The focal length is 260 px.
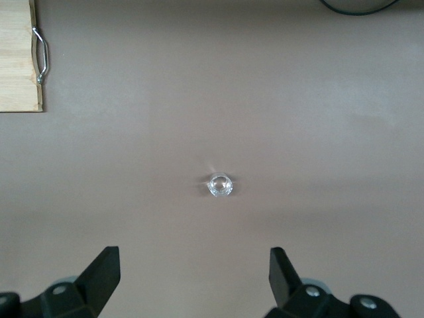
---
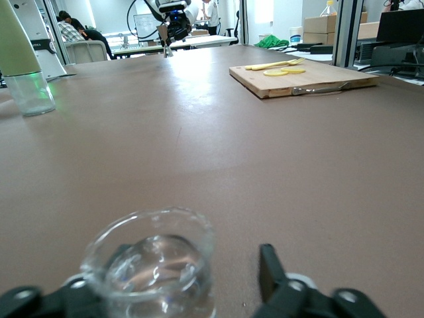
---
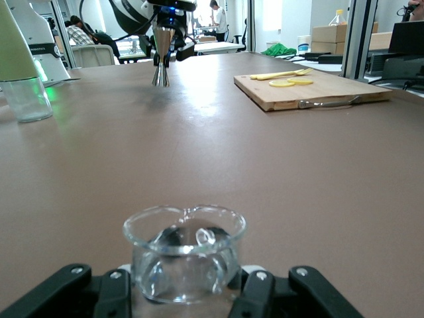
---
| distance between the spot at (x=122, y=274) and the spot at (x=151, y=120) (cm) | 37.9 |
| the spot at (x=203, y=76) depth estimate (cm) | 87.8 |
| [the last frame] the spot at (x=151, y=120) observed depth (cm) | 46.6 |
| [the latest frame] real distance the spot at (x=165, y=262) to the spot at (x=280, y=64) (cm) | 102.6 |
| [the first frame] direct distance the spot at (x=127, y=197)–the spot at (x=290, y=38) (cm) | 52.0 |
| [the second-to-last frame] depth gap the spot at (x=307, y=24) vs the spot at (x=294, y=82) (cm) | 75.7 |
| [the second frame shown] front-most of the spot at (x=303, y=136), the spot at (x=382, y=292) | spot at (x=382, y=292) |
